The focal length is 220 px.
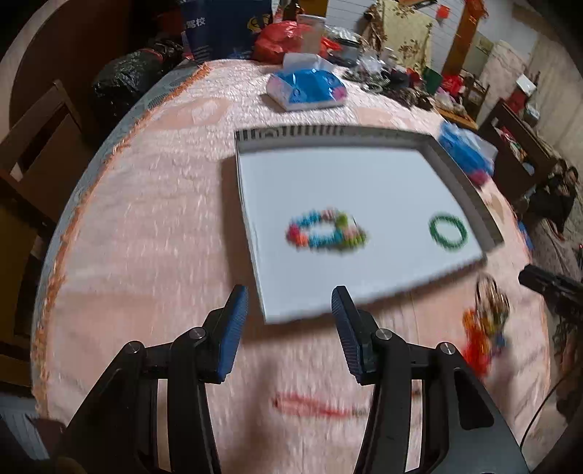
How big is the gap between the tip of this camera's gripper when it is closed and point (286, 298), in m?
0.062

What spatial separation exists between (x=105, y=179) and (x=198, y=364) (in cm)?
33.2

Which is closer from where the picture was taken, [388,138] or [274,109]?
[388,138]

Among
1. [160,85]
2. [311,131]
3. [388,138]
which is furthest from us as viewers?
[160,85]

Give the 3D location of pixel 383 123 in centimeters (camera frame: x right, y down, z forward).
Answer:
(18.5, -22.3, 36.7)

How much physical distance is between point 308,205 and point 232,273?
0.108 meters

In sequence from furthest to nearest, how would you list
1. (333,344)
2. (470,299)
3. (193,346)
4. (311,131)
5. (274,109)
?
(274,109) → (311,131) → (470,299) → (333,344) → (193,346)

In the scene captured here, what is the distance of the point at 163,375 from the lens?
6.2cm

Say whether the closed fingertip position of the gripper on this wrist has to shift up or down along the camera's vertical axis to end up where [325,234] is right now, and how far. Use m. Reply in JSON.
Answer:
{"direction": "up", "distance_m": 0.039}

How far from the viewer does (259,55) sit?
0.500 meters

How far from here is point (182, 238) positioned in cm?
21.1

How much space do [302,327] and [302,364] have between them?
3.2cm

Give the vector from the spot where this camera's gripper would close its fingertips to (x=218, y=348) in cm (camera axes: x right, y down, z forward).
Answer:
(-2.5, 0.5, -5.9)

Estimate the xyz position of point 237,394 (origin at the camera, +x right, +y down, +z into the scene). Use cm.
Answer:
(-4.1, 12.4, 14.5)

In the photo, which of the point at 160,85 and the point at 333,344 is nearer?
the point at 333,344

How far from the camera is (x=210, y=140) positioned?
29.3 centimetres

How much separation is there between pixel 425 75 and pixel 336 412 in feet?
7.444

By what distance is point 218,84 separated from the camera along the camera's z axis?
40.7 centimetres

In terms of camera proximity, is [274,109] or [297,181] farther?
[274,109]

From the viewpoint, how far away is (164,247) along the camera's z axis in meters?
0.204

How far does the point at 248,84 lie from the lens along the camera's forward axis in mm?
410

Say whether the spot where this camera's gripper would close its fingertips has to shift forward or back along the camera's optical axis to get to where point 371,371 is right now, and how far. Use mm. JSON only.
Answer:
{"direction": "back", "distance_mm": 67}

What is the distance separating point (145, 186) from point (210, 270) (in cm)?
15.5

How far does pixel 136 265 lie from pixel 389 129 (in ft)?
1.255

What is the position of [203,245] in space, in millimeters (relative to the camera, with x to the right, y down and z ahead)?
(-84, 6, 210)

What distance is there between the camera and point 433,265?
0.715ft

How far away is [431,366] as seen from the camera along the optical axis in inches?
2.39
